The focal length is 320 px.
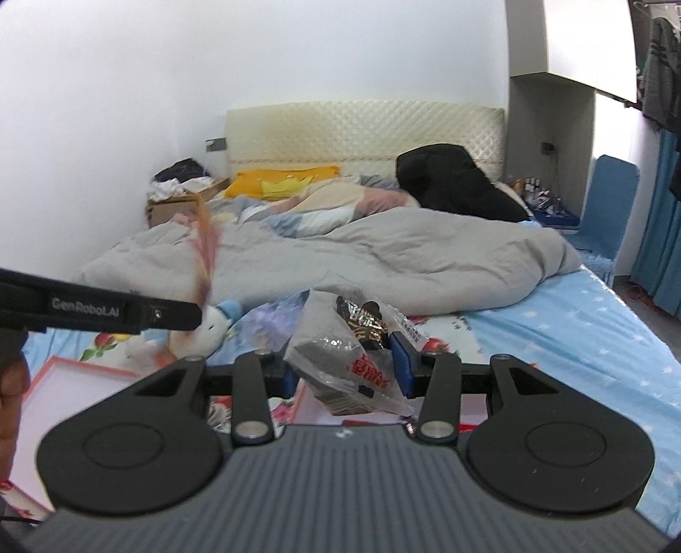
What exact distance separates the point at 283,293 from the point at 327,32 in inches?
72.30

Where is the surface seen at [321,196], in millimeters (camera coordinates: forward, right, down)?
(1209, -94, -258)

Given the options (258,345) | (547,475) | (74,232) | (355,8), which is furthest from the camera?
(355,8)

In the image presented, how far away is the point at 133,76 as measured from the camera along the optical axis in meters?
1.356

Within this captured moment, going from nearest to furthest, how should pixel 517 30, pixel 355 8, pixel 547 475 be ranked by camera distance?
pixel 547 475
pixel 517 30
pixel 355 8

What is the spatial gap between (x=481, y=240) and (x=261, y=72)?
1.805m

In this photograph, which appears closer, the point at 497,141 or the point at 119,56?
the point at 119,56

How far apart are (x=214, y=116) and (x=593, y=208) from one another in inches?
99.65

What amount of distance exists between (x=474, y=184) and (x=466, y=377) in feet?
3.816

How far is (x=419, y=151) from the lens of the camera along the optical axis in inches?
49.86

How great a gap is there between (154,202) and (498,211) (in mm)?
1934

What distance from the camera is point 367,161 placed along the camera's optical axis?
1908 mm

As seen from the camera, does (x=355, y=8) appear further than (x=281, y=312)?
Yes

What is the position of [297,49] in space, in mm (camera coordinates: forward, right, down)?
(1711, -317, -1402)

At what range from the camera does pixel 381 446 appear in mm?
52

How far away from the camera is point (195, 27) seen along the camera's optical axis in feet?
5.347

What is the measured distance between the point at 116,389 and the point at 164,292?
0.283 m

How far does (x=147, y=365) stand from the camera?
1.722ft

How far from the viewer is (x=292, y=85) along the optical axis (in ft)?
5.972

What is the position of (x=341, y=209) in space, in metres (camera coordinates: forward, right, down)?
(1.116, -0.016, -0.193)

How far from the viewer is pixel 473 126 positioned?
5.798 ft

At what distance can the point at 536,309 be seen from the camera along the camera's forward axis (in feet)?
2.309

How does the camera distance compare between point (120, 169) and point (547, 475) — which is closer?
point (547, 475)
